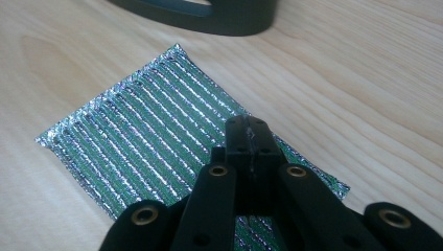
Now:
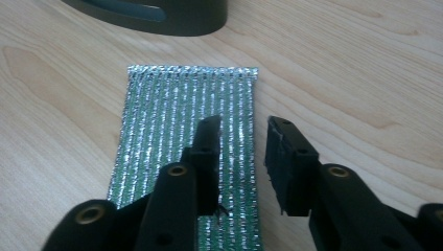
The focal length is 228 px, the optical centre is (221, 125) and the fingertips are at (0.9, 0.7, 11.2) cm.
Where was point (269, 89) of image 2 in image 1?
[327, 102]
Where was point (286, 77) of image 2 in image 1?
[347, 90]
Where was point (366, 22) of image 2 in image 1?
[435, 31]
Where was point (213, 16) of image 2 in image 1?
[261, 15]
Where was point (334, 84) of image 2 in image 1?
[405, 100]
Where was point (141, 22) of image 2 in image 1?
[179, 17]
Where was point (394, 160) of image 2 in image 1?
out of view
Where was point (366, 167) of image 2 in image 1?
out of view
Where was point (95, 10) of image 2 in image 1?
[127, 1]
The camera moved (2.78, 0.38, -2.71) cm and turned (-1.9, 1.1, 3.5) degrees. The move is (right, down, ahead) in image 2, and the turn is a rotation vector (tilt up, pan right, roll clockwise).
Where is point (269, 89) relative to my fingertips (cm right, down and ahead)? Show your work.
In image 1: (327, 102)
Lens distortion: small
With the camera's turn undone = (327, 102) rotated by (1.9, -1.1, -3.5) degrees = (320, 88)
Parallax in x = 320 − 269 = 51 px
Pixels from centre = 320 − 221 = 99 px
Depth = (focal length × move right − pixels from centre × move ahead) ÷ parallax = (228 × 2.78 − 99 × (-2.71)) ÷ 51 = (633.84 − (-268.29)) ÷ 51 = 902.13 ÷ 51 = 17.7 cm
Right of the camera = (x − centre x) × depth ÷ focal length = (269 − 221) × 17.7 ÷ 228 = 3.7 cm
Down from the camera = (y − centre y) × depth ÷ focal length = (89 − 125) × 17.7 ÷ 228 = -2.8 cm
Offset = (right, down, depth) − fingertips = (3.7, -2.8, 17.7) − (0.9, 0.7, 11.2) = (2.8, -3.5, 6.5) cm
If I closed now, would that point be between the fingertips? no
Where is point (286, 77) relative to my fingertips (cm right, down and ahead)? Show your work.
In image 1: (347, 90)
Lens distortion: small
With the camera's turn undone = (347, 90) rotated by (1.9, -1.1, -3.5) degrees = (340, 75)
Parallax in x = 340 − 286 = 54 px
Pixels from centre = 340 − 221 = 119 px
Depth = (focal length × move right − pixels from centre × move ahead) ÷ parallax = (228 × 2.78 − 119 × (-2.71)) ÷ 54 = (633.84 − (-322.49)) ÷ 54 = 956.33 ÷ 54 = 17.7 cm
Right of the camera = (x − centre x) × depth ÷ focal length = (286 − 221) × 17.7 ÷ 228 = 5.0 cm
Down from the camera = (y − centre y) × depth ÷ focal length = (77 − 125) × 17.7 ÷ 228 = -3.7 cm
Offset = (right, down, depth) − fingertips = (5.0, -3.7, 17.7) − (0.9, 0.7, 11.2) = (4.1, -4.4, 6.5) cm
If I closed now, would that point be between the fingertips? no
